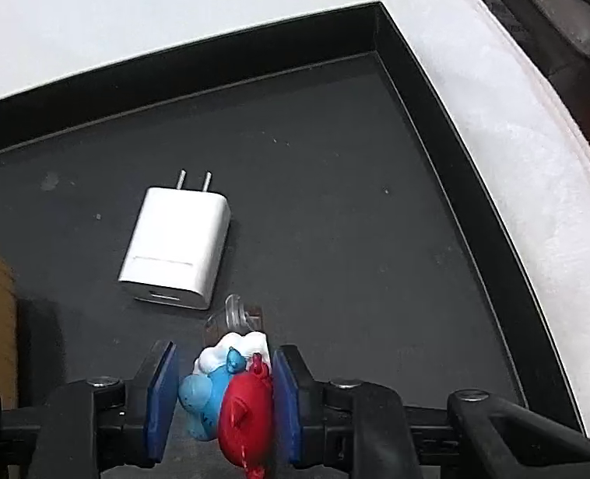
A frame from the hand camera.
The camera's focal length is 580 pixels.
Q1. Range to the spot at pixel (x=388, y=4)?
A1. It's about 12.2 inches away.

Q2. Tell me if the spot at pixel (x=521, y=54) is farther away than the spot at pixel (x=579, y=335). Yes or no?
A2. yes

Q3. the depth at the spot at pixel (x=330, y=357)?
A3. Close to 8.3 inches.

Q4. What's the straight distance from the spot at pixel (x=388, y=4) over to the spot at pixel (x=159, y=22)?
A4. ~5.3 inches

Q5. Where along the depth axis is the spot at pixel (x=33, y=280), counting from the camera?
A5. Maybe 9.2 inches.

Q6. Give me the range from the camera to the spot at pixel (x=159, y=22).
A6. I'd estimate 12.7 inches.

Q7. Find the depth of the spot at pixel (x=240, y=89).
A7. Depth: 10.9 inches.

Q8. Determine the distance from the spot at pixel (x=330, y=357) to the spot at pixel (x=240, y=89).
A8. About 5.5 inches.

